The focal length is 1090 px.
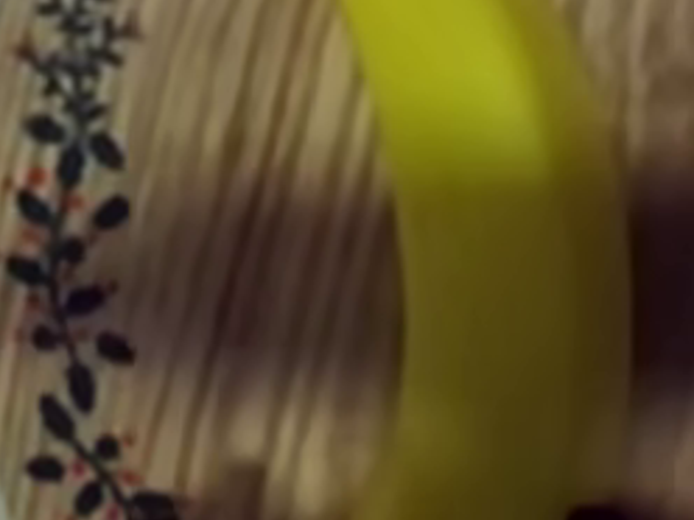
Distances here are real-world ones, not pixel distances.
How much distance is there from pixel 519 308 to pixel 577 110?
1.17 inches

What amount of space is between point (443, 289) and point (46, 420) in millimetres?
85

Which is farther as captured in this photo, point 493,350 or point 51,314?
point 51,314

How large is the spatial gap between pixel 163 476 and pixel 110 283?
3.6 centimetres

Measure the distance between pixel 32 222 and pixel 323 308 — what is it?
55 mm

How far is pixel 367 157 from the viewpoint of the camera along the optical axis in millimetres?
181

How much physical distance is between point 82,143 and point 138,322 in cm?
3.3

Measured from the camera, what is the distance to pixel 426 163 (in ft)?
0.488

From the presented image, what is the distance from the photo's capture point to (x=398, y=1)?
0.150m

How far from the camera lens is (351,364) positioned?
0.601ft

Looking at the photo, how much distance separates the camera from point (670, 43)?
0.172 m

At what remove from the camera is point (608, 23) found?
174mm

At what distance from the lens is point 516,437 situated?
5.79 inches

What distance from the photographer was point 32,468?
194 millimetres

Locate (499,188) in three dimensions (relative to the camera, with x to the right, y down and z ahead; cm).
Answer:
(2.0, -1.0, 14.5)

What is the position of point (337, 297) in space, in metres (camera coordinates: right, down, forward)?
(-0.002, 0.006, 0.183)

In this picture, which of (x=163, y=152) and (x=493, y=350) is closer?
(x=493, y=350)

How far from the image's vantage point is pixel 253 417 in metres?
0.187

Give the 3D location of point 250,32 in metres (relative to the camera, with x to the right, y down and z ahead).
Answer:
(-0.016, -0.039, 0.182)

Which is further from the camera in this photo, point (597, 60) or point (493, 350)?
point (597, 60)

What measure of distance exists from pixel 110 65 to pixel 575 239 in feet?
0.292
